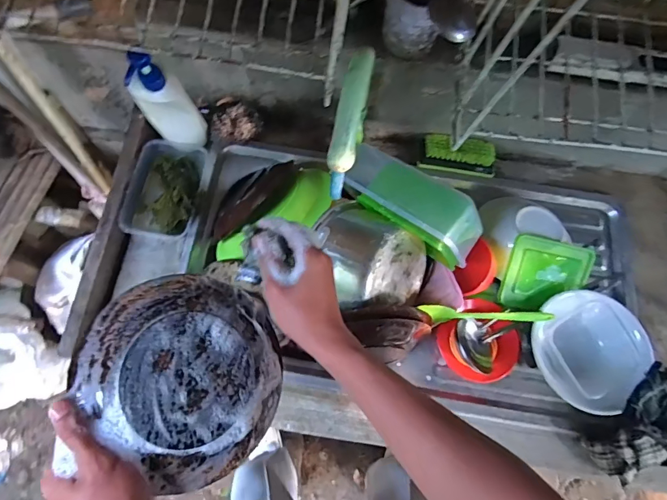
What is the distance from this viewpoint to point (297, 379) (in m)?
0.63

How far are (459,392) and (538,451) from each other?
143 mm

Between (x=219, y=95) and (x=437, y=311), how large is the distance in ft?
1.73

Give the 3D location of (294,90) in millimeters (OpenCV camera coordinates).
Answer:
(-67, -268, 679)

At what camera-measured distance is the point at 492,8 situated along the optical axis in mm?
441

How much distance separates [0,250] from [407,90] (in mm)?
924

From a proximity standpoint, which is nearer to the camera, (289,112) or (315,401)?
(315,401)

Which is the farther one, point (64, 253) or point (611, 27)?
point (64, 253)

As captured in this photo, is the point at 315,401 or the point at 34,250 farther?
the point at 34,250

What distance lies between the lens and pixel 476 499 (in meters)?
0.34

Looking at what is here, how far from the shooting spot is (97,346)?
36.0 cm

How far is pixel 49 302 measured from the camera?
0.98 meters

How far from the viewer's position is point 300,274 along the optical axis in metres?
0.40

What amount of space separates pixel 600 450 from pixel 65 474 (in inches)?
25.81

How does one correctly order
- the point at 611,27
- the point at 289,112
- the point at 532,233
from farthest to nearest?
the point at 289,112
the point at 532,233
the point at 611,27

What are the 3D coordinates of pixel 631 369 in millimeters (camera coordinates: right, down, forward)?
(439, 175, 639)

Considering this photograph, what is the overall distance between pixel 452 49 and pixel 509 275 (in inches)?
13.32

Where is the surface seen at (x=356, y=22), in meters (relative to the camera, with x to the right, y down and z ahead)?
(0.034, -0.336, 0.596)

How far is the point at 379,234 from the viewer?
56.7 cm

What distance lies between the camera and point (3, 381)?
1114 millimetres

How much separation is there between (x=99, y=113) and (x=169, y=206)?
1.746ft

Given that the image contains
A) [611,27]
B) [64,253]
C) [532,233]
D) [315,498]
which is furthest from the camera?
[315,498]

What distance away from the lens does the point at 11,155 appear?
989 millimetres
